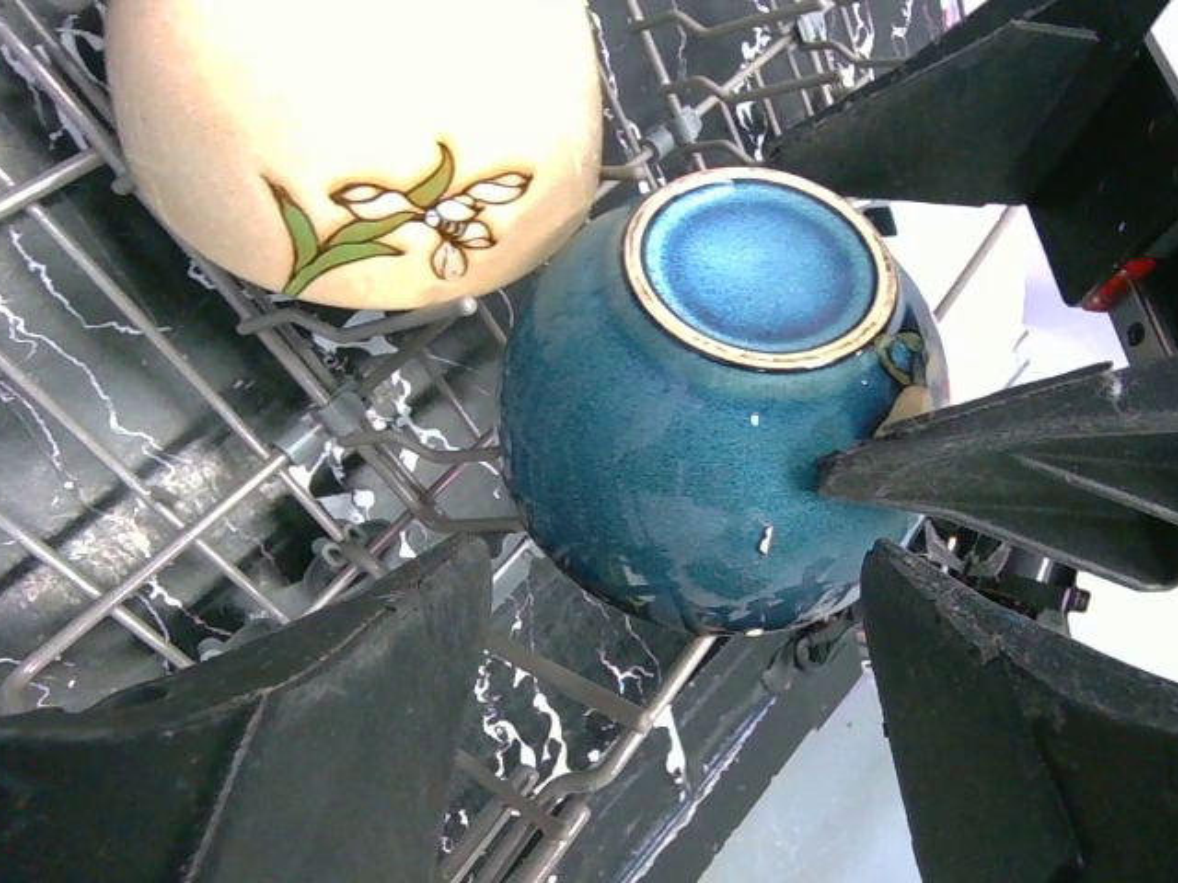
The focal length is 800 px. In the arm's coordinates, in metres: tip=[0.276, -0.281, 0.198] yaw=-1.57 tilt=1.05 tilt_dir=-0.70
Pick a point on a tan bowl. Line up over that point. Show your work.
Tan bowl: pixel (359, 138)
Spot straight below the gripper: (279, 449)
Error right in the image ≈ -0.030 m, ignoring height (the point only appears right of the landing spot because of the viewpoint)
Error up in the image ≈ 0.076 m
Image right, in the arm's axes = (cos(yaw), sin(yaw)) = (cos(-1.57), sin(-1.57)) = (0.001, -1.000)
Image up, in the arm's axes = (-sin(yaw), cos(yaw)) = (1.000, 0.001)
Move = error right * image right + error up * image up = -0.030 * (0.001, -1.000) + 0.076 * (1.000, 0.001) = (0.076, 0.030) m
New position = tip + move = (0.276, -0.281) + (0.076, 0.030) = (0.352, -0.251) m
Length of the move = sqrt(0.076^2 + 0.030^2) = 0.082 m
Already lined up (within 0.02 m)? 0.082 >= 0.02, so no
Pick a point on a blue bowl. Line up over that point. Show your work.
Blue bowl: pixel (707, 357)
Spot straight below the gripper: (279, 449)
Error right in the image ≈ 0.016 m
Error up in the image ≈ 0.034 m
Image right, in the arm's axes = (cos(yaw), sin(yaw)) = (cos(-1.57), sin(-1.57)) = (0.001, -1.000)
Image up, in the arm's axes = (-sin(yaw), cos(yaw)) = (1.000, 0.001)
Move = error right * image right + error up * image up = 0.016 * (0.001, -1.000) + 0.034 * (1.000, 0.001) = (0.034, -0.016) m
New position = tip + move = (0.276, -0.281) + (0.034, -0.016) = (0.310, -0.297) m
Length of the move = sqrt(0.034^2 + (-0.016)^2) = 0.038 m
Already lined up (within 0.02 m)? 0.038 >= 0.02, so no
